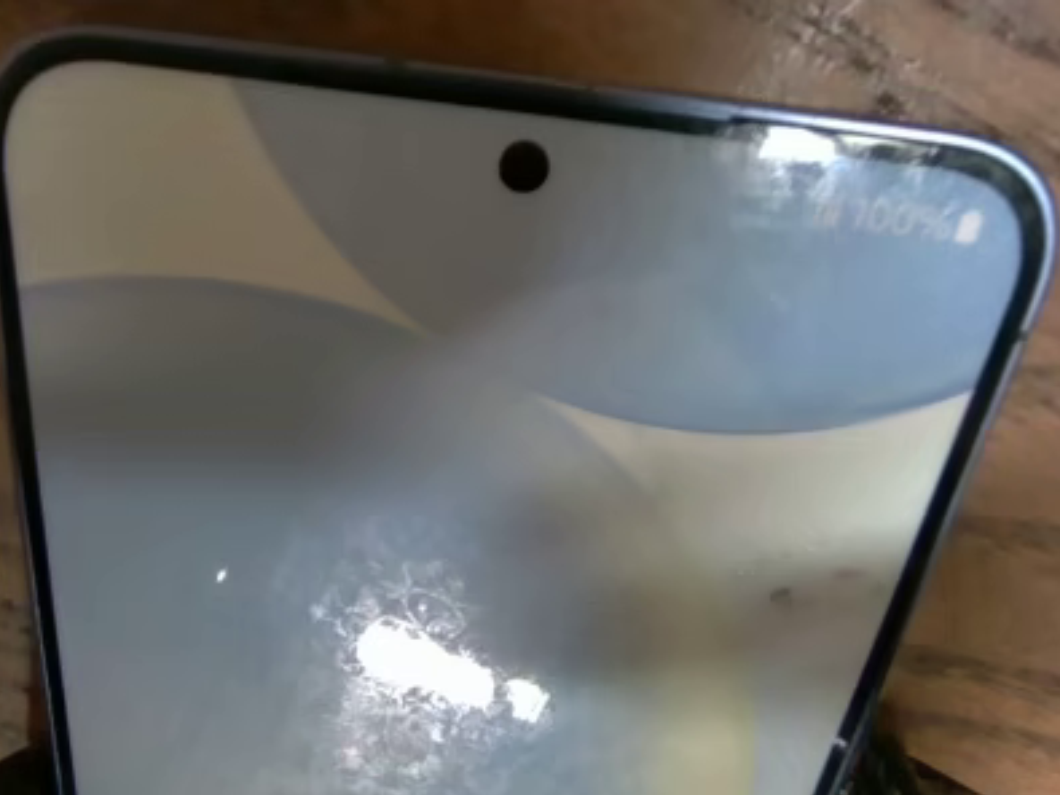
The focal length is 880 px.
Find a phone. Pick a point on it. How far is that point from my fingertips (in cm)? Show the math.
Where the fingertips would meet: at (463, 794), depth ≈ 9.5 cm
Phone: at (508, 363), depth ≈ 6.9 cm
Forward = object depth - fingertip depth = 6.9 - 9.5 = -2.6 cm
Right of the fingertips ≈ 0.4 cm
Down from the fingertips ≈ -4.3 cm
Total distance = √(forward² + right² + down²) = √((-2.6)² + 0.4² + (-4.3)²) = 5.0 cm
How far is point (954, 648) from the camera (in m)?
0.087
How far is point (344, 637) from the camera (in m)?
0.080
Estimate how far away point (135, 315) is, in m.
0.068
